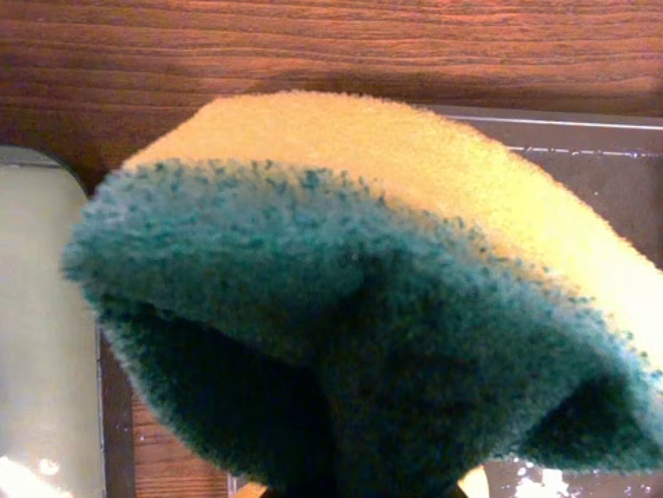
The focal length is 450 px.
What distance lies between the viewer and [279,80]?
0.198m

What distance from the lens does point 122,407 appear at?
0.670ft

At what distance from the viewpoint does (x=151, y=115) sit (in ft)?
0.660

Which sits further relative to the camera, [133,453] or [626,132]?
[133,453]

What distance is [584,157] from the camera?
20.1 cm

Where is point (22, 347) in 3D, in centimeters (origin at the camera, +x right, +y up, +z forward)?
(-14.1, -4.5, 21.6)

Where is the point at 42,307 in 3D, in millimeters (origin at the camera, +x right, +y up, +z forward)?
(-130, -27, 213)

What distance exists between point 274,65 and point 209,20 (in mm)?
32

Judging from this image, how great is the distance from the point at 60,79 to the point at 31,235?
0.069 m

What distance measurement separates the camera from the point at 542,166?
0.202 m

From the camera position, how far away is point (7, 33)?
0.196 metres

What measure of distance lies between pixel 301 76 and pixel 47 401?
0.628 ft

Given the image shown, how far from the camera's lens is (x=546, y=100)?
199 mm

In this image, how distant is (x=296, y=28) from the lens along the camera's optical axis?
7.68 inches

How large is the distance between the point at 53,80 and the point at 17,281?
0.293 ft

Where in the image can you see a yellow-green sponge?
(395, 289)
